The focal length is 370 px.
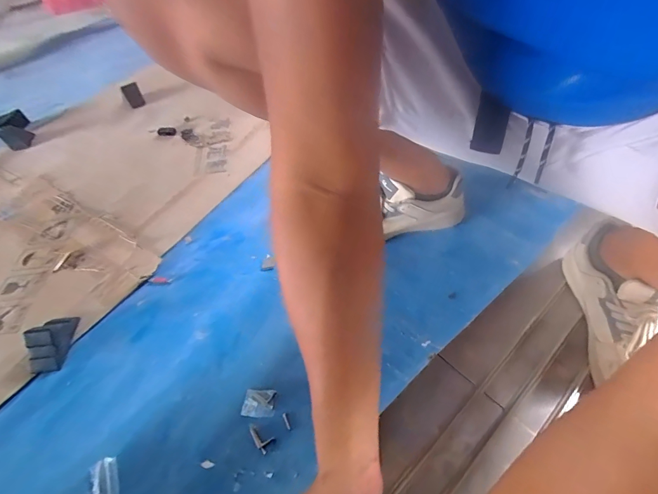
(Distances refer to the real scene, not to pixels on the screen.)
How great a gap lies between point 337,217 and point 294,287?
74 mm

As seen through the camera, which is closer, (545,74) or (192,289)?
(545,74)

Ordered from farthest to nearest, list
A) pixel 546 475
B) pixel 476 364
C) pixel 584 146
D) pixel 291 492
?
pixel 476 364
pixel 291 492
pixel 584 146
pixel 546 475

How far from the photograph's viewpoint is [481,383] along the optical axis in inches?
18.91

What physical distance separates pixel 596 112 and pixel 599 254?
23.6cm

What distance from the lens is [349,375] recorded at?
33.4cm

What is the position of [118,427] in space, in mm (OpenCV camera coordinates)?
(-269, 234, 512)

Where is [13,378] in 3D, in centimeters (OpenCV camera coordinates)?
(-43.5, 18.2, 56.2)

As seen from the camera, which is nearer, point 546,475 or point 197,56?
point 546,475

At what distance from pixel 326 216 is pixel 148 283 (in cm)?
46.7

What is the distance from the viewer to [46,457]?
1.674 ft

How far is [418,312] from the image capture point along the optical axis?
55.0cm

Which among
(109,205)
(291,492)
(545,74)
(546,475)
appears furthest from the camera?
(109,205)

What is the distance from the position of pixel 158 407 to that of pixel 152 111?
73.6 centimetres

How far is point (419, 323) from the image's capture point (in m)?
0.54

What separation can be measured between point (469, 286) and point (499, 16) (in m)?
0.39

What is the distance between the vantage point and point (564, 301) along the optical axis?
53.2cm

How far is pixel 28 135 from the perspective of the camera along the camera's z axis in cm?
93.9

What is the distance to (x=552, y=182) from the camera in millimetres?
399

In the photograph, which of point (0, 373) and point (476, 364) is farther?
point (0, 373)

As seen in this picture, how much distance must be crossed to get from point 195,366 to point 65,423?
0.17 meters

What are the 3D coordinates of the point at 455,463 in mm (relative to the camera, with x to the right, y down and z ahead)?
(150, 256, 430)

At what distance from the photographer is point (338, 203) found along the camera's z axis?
1.007 feet
